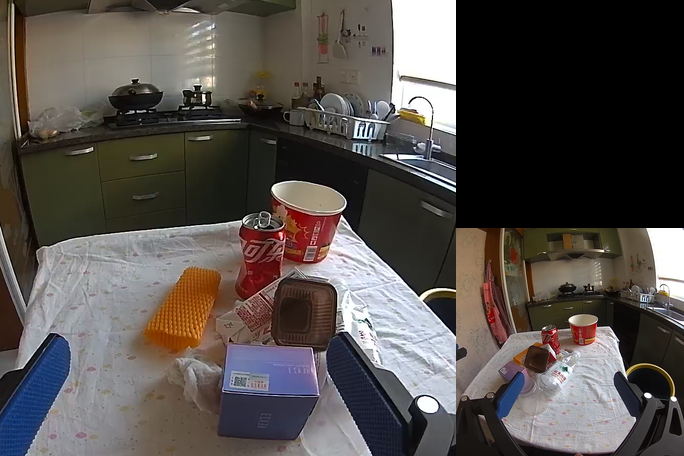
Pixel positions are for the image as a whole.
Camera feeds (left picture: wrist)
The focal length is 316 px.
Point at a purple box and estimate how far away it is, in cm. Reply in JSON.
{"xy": [265, 392], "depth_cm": 21.6}
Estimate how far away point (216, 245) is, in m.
0.569
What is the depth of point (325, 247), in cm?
50.1
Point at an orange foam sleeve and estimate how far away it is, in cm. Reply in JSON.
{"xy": [183, 308], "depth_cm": 38.1}
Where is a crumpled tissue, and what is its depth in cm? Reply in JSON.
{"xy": [196, 377], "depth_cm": 27.7}
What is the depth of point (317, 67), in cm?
167.0
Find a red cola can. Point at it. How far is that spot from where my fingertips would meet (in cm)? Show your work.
Where the fingertips would meet: at (192, 333), depth ≈ 13.1 cm
Red cola can: at (260, 254), depth ≈ 38.2 cm
Ahead = object depth - fingertip depth = 38.2 - 13.1 = 25.1 cm
Right of the fingertips ≈ 8.3 cm
Down from the fingertips ≈ -3.2 cm
Straight-line distance = √(ahead² + right² + down²) = √(25.1² + 8.3² + (-3.2)²) = 26.6 cm
